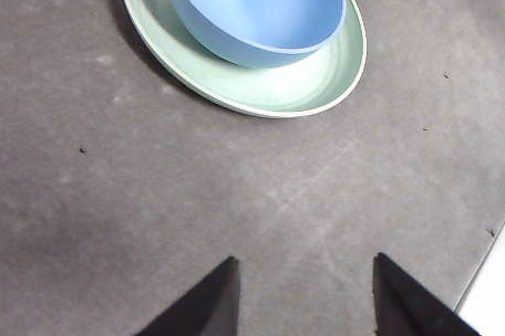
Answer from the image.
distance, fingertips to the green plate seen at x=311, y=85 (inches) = 12
